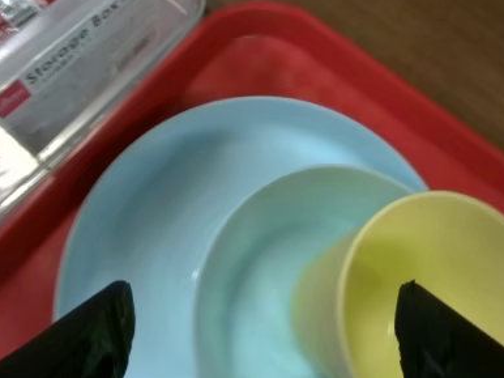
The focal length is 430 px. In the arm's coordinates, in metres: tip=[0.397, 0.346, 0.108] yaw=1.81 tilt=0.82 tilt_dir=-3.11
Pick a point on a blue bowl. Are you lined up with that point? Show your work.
Blue bowl: at (257, 266)
Where the gripper would land if lowered straight down: (214, 305)
Gap right in the picture: about 0.020 m
Gap up in the picture: about 0.018 m
Picture right, in the arm's axes = (cos(yaw), sin(yaw)) = (cos(1.81), sin(1.81)) = (-0.237, 0.972)
Picture up, in the arm's axes = (-sin(yaw), cos(yaw)) = (-0.972, -0.237)
Move = gap right * picture right + gap up * picture up = 0.020 * (-0.237, 0.972) + 0.018 * (-0.972, -0.237) = (-0.022, 0.015) m
New position = tip + move = (0.397, 0.346) + (-0.022, 0.015) = (0.375, 0.361) m
Length of the move = sqrt((-0.022)^2 + 0.015^2) = 0.027 m
Lined up (within 0.02 m)? 0.027 >= 0.02, so no
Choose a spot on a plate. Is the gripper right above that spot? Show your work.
Plate: at (140, 238)
Where the gripper would land if lowered straight down: (214, 305)
Gap right in the picture: about -0.036 m
Gap up in the picture: about 0.028 m
Picture right, in the arm's axes = (cos(yaw), sin(yaw)) = (cos(1.81), sin(1.81)) = (-0.237, 0.972)
Picture up, in the arm's axes = (-sin(yaw), cos(yaw)) = (-0.972, -0.237)
Move = gap right * picture right + gap up * picture up = -0.036 * (-0.237, 0.972) + 0.028 * (-0.972, -0.237) = (-0.019, -0.042) m
New position = tip + move = (0.397, 0.346) + (-0.019, -0.042) = (0.378, 0.304) m
Length of the move = sqrt((-0.019)^2 + (-0.042)^2) = 0.046 m
Lined up (within 0.02 m)? 0.046 >= 0.02, so no
